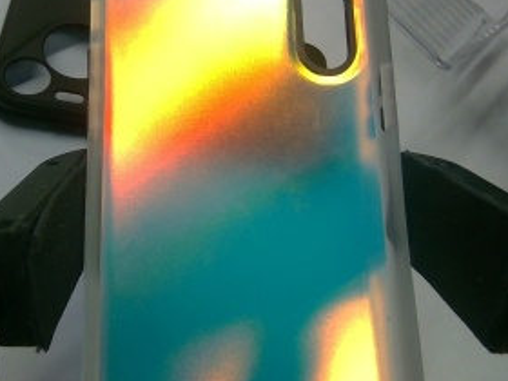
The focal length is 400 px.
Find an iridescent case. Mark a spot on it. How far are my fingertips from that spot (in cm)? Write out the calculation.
Where the fingertips would meet: pixel (238, 175), depth ≈ 11.2 cm
Iridescent case: pixel (249, 273), depth ≈ 8.0 cm
Forward = object depth - fingertip depth = 8.0 - 11.2 = -3.2 cm
Right of the fingertips ≈ 0.0 cm
Down from the fingertips ≈ 1.9 cm
Total distance = √(forward² + right² + down²) = √((-3.2)² + 0.0² + 1.9²) = 3.7 cm
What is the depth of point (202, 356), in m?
0.077
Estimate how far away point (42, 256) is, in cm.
7.0
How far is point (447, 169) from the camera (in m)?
0.084
